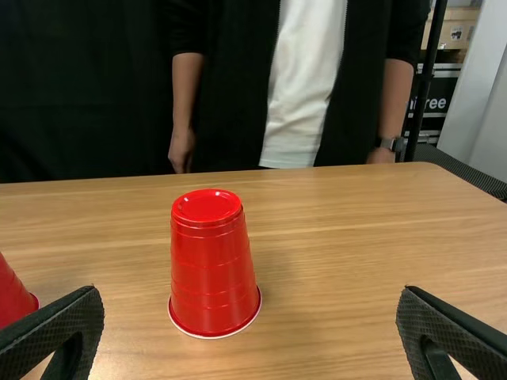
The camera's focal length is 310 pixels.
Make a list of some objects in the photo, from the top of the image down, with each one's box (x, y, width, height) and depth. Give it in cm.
- black metal pole: [404, 0, 44, 162]; 103.2 cm
- cardboard box: [421, 7, 59, 43]; 197.4 cm
- red plastic cup: [168, 189, 93, 150]; 26.6 cm

